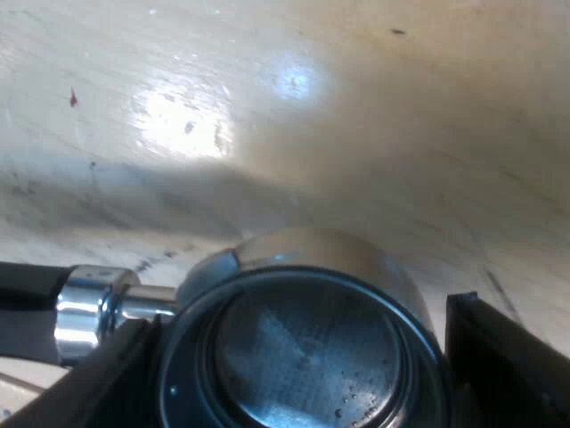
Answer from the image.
<question>From this vantage point, how far off is the holder at (268, 267), in cm? Reply in plain English.</question>
<answer>Maybe 9.8 cm.</answer>
<question>From this vantage point, how far off is the round basket at (307, 358), in cm? Reply in plain English.</question>
<answer>Maybe 12.2 cm.</answer>
<question>From this vantage point, how far off is the surface at (225, 21), in cm? Reply in plain English.</question>
<answer>Maybe 15.5 cm.</answer>
<question>From this vantage point, how far off is the surface at (260, 297), in cm? Reply in plain English.</question>
<answer>Maybe 12.0 cm.</answer>
<question>From this vantage point, how far off is the surface at (403, 234), in cm? Reply in plain English.</question>
<answer>Maybe 17.4 cm.</answer>
<question>From this vantage point, how far off is the surface at (370, 217), in cm? Reply in plain English.</question>
<answer>Maybe 17.3 cm.</answer>
